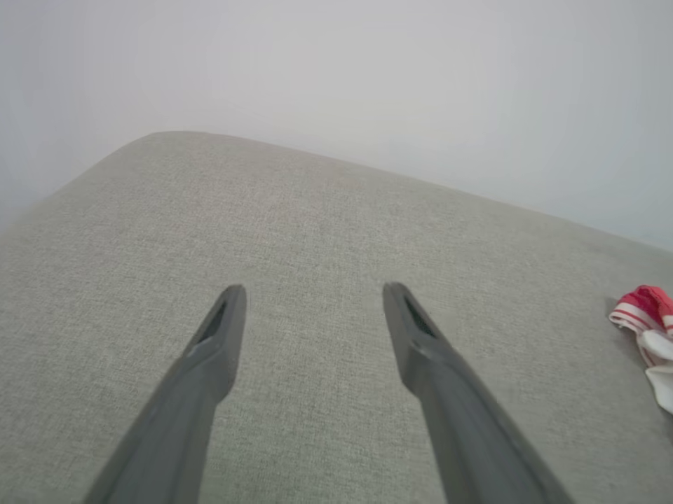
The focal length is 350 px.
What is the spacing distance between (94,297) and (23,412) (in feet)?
0.250

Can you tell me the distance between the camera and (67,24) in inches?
19.09

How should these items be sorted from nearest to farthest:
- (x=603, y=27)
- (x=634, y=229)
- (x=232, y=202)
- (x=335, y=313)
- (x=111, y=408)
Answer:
1. (x=111, y=408)
2. (x=335, y=313)
3. (x=232, y=202)
4. (x=603, y=27)
5. (x=634, y=229)

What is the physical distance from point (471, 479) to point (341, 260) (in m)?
0.228

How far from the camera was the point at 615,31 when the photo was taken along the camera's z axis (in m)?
0.489

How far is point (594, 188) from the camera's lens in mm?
649

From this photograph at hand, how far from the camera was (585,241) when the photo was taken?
361mm

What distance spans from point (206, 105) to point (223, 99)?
34 millimetres

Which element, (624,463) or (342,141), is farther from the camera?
(342,141)

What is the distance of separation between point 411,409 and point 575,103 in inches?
23.43

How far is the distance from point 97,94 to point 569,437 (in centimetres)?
76.0

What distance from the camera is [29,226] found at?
25.4cm

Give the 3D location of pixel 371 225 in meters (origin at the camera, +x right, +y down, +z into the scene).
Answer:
(0.032, -0.026, 0.327)

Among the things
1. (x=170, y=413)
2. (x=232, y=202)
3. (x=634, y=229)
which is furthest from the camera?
(x=634, y=229)

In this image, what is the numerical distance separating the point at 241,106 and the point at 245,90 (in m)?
0.027

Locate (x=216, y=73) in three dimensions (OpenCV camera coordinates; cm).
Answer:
(-19.6, -29.5, 53.6)

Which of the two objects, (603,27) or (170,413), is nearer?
(170,413)

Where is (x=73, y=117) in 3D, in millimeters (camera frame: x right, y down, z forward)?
(-481, -247, 575)

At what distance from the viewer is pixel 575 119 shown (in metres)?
0.572

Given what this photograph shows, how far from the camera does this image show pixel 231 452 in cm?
17.2

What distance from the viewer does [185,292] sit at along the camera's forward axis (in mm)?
230

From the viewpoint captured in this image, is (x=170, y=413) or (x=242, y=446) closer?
(x=170, y=413)

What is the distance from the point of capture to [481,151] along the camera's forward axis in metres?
0.611
